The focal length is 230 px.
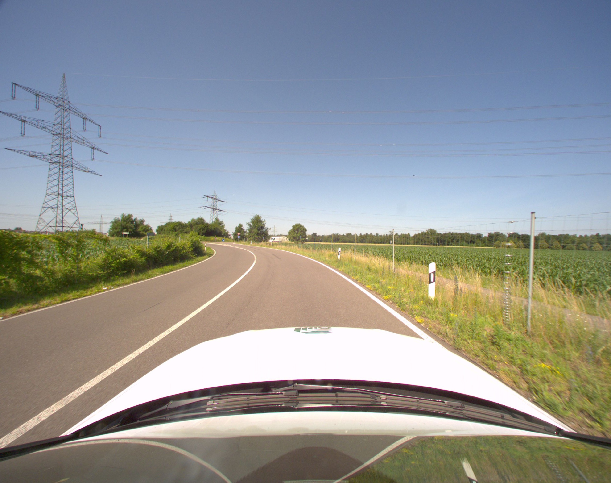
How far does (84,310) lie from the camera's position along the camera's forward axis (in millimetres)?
5655

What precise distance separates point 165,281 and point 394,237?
31.4 feet

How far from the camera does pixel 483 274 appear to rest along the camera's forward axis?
1269 centimetres

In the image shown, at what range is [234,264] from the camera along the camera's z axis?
51.3ft

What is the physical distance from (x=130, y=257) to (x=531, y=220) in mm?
15048

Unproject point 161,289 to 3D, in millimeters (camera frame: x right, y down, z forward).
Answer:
(-5114, 1684, 7870)

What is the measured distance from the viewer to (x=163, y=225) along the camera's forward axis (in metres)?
72.5

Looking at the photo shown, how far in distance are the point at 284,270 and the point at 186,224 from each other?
70.9 metres

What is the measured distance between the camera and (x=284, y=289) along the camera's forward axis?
741cm

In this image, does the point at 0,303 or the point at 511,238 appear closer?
the point at 511,238

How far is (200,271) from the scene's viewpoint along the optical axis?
12.6 metres

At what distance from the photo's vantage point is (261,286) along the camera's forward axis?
25.8 feet

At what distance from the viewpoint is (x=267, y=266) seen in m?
14.1

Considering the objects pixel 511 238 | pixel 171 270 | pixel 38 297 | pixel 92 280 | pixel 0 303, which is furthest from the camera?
pixel 171 270

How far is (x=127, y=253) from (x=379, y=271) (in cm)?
1239

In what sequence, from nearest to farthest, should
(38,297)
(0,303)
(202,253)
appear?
1. (0,303)
2. (38,297)
3. (202,253)

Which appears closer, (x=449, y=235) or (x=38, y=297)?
(x=449, y=235)

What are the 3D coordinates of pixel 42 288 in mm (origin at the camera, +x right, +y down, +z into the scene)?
(-8574, 1531, 7324)

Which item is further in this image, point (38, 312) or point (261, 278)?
point (261, 278)

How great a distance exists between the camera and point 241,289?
7.42 m

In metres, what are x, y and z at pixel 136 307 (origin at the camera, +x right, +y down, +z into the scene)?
(-4.35, 1.67, 5.74)

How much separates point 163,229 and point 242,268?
69.4 meters

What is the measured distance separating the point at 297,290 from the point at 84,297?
22.0 feet
